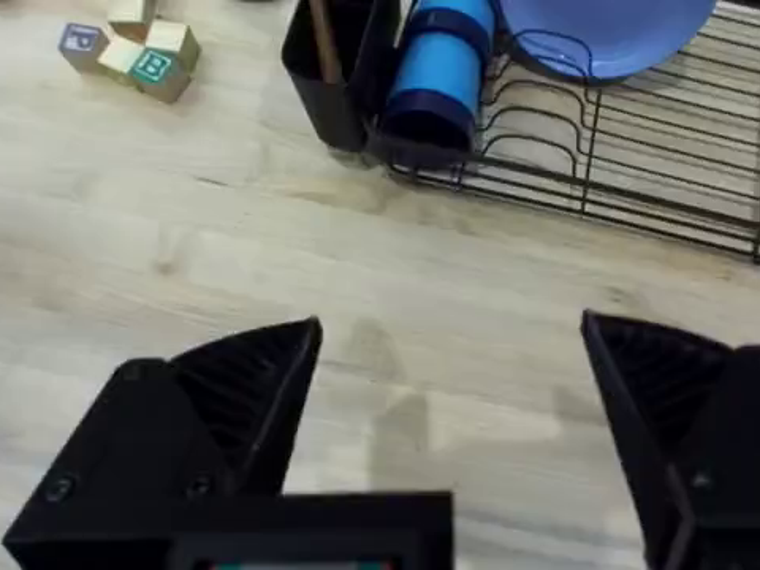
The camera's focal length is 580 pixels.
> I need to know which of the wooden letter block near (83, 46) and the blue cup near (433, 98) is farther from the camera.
wooden letter block
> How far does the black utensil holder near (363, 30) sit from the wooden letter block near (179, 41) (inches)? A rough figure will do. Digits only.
7
